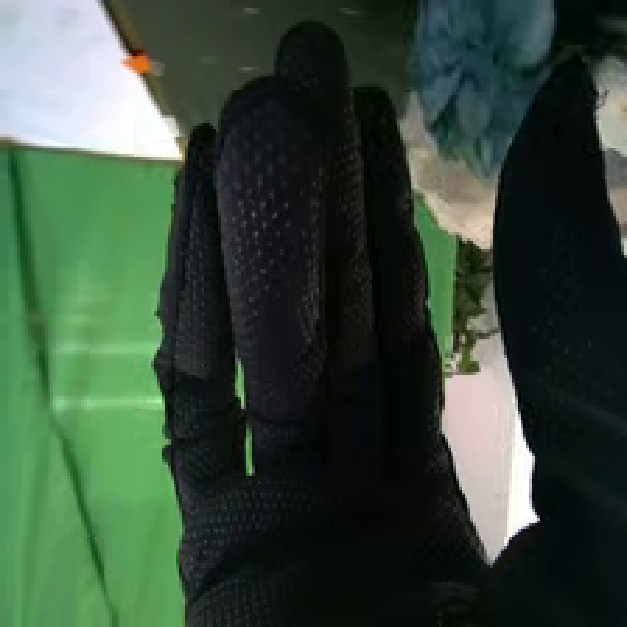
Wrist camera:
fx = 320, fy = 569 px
Of the two, the spot at pixel <121, 74> and the spot at pixel <494, 522>, which one is farther back?
Answer: the spot at pixel <494, 522>
please estimate depth for the spot at pixel <191, 57>
Round it.
Answer: 6 inches
What depth would a depth sensor at the camera report for the spot at pixel <485, 272>? Round it.
Answer: 107 inches
Could you tell me how far apart the spot at pixel <121, 74> and the spot at pixel <90, 558> really are? Round it.
Answer: 56 inches
camera to the spot at pixel <107, 583> distance pls
Round it.
Answer: 48 inches
What's the range from the camera to the spot at pixel <90, 558>? Round it.
Answer: 47 inches
What's the distance from my viewpoint to the spot at pixel <65, 426>? Round it.
Answer: 44 inches
